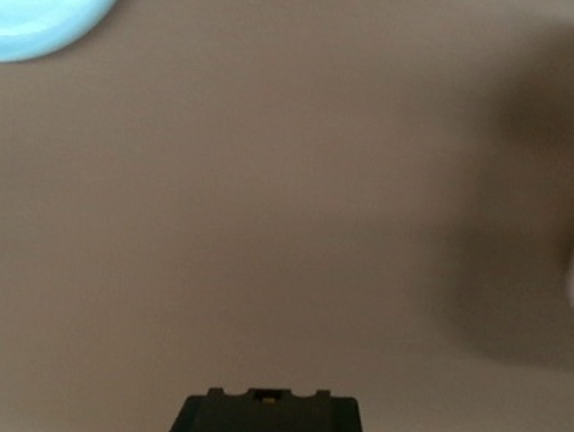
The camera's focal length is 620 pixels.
Input: Estimate, in the real 3D scene, the distance from pixel (493, 365) to pixel (148, 236). I need it in centimeters.
Output: 28.3 cm.
Input: Pixel (231, 211) to pixel (101, 286), how far in centimeters?
Output: 10.9 cm.
Input: How far are pixel (181, 310) and pixel (388, 111) from each other in centimeters?
Output: 20.5 cm.
Input: What is the distance between the camera and pixel (148, 236) in centimeters?
Output: 43.7 cm.
Input: Report the depth value at pixel (493, 365). I need it in centimeters.
Output: 48.4 cm.
